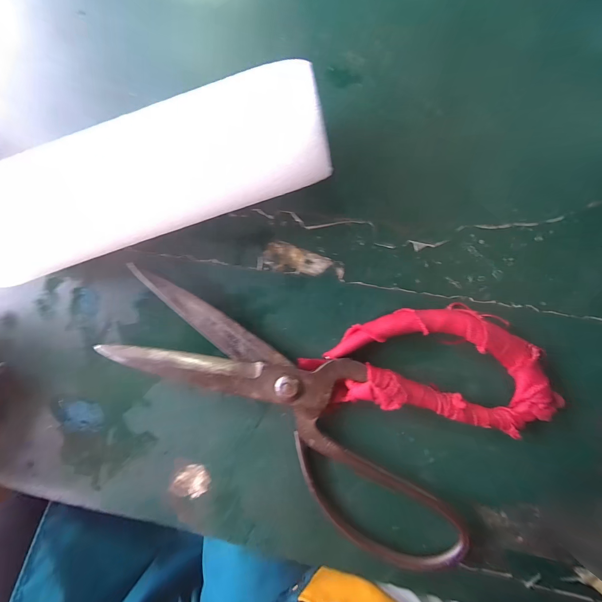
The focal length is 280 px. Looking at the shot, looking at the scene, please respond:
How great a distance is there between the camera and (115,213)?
4.83 inches

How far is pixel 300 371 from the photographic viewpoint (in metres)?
0.133

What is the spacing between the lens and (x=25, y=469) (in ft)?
0.509

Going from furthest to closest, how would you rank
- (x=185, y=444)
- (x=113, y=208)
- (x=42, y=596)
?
(x=42, y=596) > (x=185, y=444) > (x=113, y=208)

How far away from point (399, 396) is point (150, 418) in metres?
0.128

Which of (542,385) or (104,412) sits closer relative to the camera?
(542,385)

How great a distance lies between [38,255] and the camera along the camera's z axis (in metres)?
0.125

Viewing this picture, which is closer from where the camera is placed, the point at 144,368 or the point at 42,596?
the point at 144,368

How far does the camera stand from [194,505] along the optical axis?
0.493 ft

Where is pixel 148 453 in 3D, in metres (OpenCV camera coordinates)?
(-0.081, 0.081, 0.150)

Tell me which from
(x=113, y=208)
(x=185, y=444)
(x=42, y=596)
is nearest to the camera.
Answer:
(x=113, y=208)

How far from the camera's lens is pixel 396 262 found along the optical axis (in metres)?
0.137

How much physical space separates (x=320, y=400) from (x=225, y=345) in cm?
5.2

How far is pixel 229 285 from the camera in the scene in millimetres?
143

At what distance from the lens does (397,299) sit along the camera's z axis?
139 millimetres

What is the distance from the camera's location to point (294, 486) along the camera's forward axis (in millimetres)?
143

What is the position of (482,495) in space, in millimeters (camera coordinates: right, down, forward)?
(90, 97, 141)

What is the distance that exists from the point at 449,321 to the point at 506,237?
0.161 feet

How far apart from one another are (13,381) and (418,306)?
0.708ft

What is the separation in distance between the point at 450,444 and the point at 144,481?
161 millimetres

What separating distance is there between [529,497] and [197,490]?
0.552ft

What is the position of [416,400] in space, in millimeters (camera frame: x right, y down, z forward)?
(52, 45, 128)
